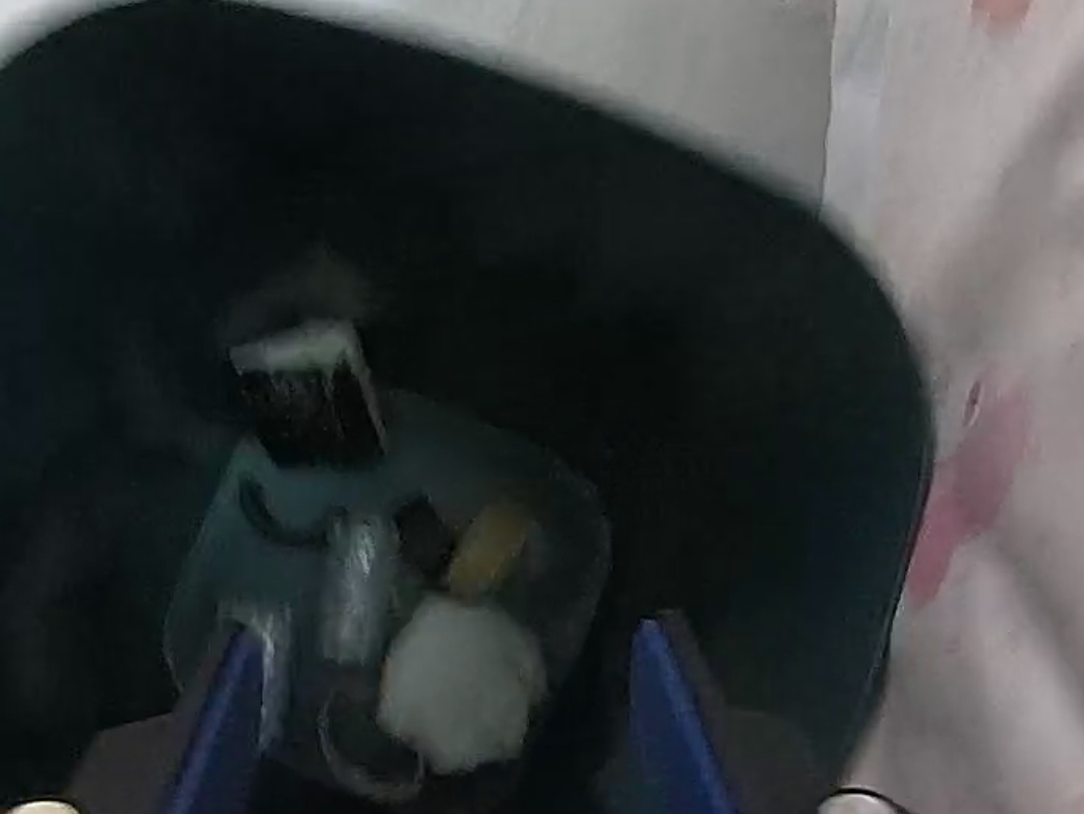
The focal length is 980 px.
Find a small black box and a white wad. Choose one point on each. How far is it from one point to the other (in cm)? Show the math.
Small black box: at (313, 397), depth ~ 40.3 cm
White wad: at (463, 689), depth ~ 38.3 cm
Offset across the image ~ 13.4 cm
Depth offset = 40.3 - 38.3 = 2.0 cm
Distance = sqrt(offset across the image**2 + depth offset**2) = sqrt(13.4**2 + 2.0**2) = 13.5 cm
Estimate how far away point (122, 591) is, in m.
0.38
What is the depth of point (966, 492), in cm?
14.9
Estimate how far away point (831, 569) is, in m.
0.19
